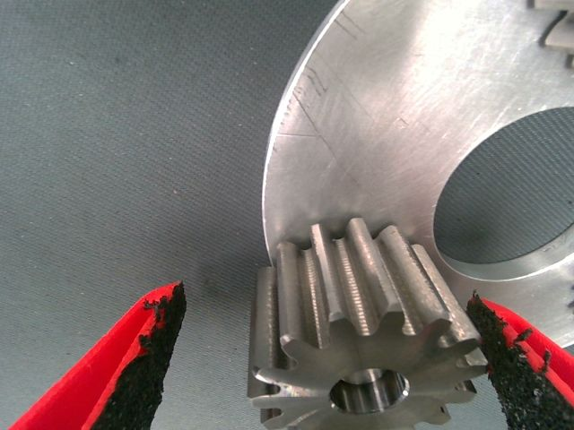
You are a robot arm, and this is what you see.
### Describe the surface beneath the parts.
The parts are over a plain, dark grey surface with a fine texture.

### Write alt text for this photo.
A toothed metal part with a hole in its end sits between two red and black gripper fingers, beside a flat metal ring.

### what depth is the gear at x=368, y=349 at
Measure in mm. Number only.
69

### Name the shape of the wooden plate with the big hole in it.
It's round, but metal rather than wooden.

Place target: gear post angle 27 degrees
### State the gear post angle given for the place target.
27 degrees

